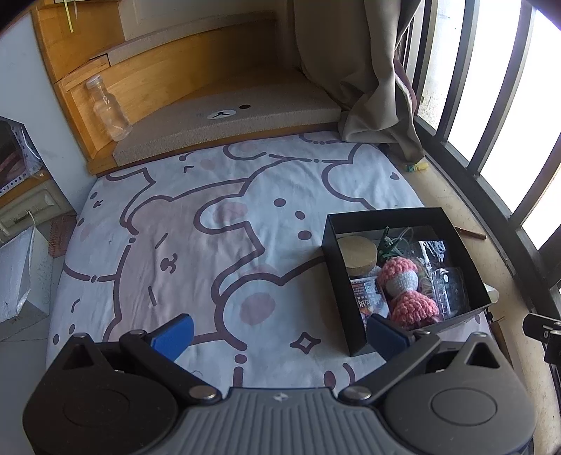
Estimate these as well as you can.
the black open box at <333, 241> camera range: 32.3 cm.
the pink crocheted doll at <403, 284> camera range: 30.0 cm.
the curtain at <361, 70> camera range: 48.9 cm.
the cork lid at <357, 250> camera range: 35.0 cm.
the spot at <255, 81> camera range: 66.9 cm.
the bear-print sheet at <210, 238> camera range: 39.8 cm.
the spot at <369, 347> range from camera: 26.1 cm.
